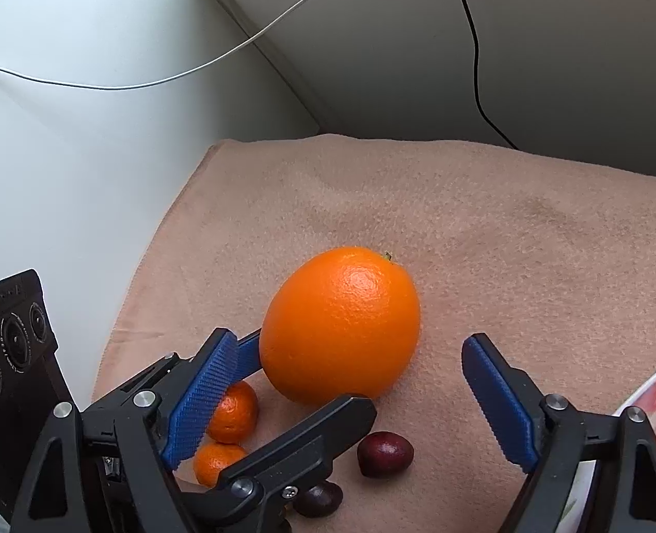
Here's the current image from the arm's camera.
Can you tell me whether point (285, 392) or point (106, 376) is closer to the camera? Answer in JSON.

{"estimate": "point (285, 392)"}

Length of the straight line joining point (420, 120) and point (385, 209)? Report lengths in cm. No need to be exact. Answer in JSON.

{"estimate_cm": 22}

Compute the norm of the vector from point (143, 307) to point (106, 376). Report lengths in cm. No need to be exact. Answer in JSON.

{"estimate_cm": 10}

